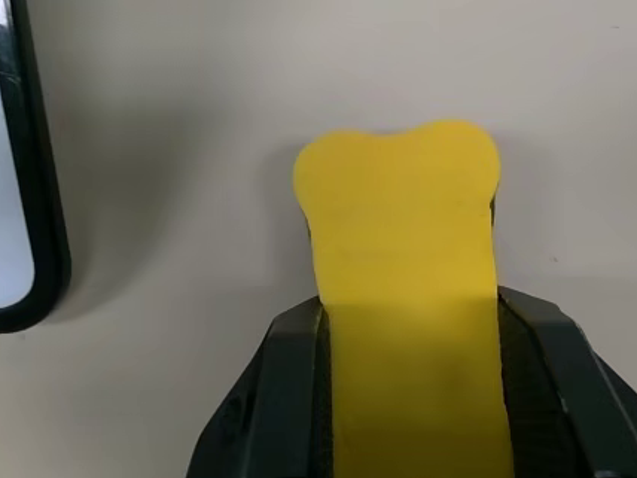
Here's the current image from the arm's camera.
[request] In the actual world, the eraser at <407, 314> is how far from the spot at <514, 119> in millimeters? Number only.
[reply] 43
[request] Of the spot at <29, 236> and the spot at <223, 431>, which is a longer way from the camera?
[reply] spot at <29, 236>
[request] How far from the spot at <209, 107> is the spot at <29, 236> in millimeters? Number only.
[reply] 36
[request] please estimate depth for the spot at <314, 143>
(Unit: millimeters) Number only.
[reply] 91
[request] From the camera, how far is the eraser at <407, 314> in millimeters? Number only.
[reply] 86
